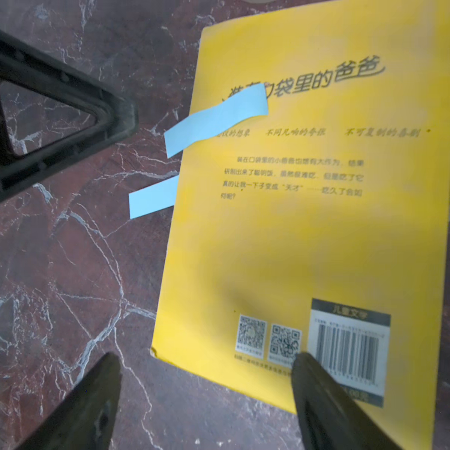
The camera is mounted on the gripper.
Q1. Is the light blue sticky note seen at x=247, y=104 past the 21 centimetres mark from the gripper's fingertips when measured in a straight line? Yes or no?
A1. no

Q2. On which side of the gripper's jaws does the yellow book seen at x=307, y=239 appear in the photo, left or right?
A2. right

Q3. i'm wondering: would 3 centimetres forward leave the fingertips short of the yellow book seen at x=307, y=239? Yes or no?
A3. yes

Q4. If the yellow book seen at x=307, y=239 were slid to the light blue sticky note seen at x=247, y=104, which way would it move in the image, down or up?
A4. up

